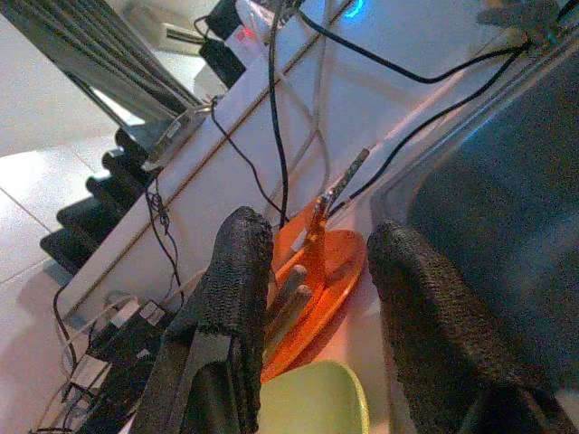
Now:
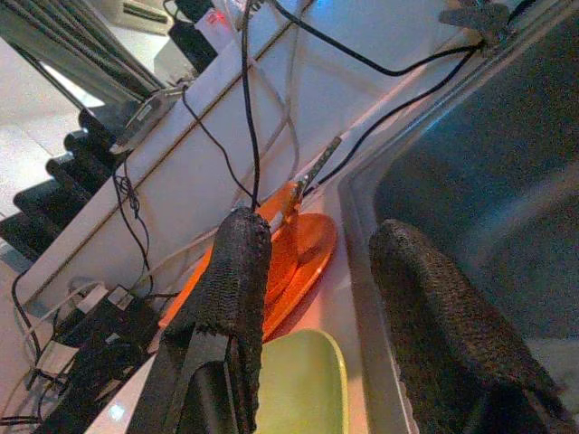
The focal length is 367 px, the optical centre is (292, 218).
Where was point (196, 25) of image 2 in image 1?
[226, 43]
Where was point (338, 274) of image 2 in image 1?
[367, 298]
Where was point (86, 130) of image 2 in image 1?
[122, 149]
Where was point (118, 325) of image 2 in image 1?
[148, 340]
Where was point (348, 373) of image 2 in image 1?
[371, 416]
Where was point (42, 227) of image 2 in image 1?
[83, 242]
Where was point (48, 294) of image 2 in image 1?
[86, 307]
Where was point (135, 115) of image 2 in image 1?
[165, 132]
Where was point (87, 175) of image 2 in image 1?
[124, 193]
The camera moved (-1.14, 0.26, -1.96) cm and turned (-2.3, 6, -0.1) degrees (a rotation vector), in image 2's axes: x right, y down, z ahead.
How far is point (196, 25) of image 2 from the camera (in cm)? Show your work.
In image 1: (226, 43)
Lens distortion: small
With the camera's turn undone = (226, 43) rotated by (2.3, -6, 0.1) degrees = (184, 20)
Shift in x = 184 - 196 = -12 px
Pixels from centre = 184 - 292 = -108 px
Depth = (focal length * move right - pixels from centre * move ahead) / shift = (367 * (-1.14) - (-108) * (-1.96)) / (-12) = (-418.38 - 211.68) / (-12) = -630.06 / (-12) = 52.5 cm
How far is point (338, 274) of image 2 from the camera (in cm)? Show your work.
In image 1: (367, 298)
Lens distortion: small
With the camera's turn undone = (367, 298) rotated by (2.3, -6, 0.1) degrees = (327, 282)
Shift in x = 327 - 338 = -11 px
Pixels from centre = 327 - 292 = 35 px
Depth = (focal length * move right - pixels from centre * move ahead) / shift = (367 * (-1.14) - 35 * (-1.96)) / (-11) = (-418.38 - (-68.6)) / (-11) = -349.78 / (-11) = 31.8 cm
